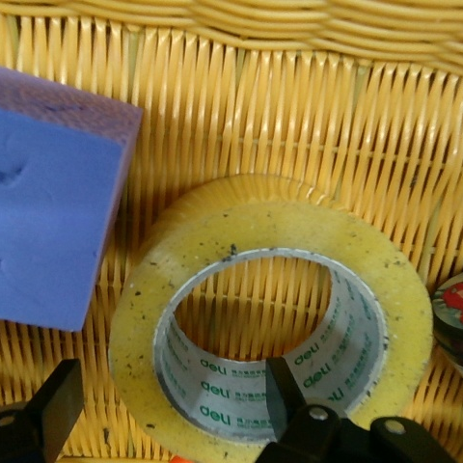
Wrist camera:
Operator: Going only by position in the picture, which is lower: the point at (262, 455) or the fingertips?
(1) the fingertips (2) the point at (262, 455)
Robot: (2) the point at (262, 455)
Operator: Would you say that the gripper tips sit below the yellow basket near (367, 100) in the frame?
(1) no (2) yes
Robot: (2) yes
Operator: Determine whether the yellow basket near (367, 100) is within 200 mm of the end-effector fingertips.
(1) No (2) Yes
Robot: (2) Yes
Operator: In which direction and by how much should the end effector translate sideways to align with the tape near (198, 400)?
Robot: 0.010 m right
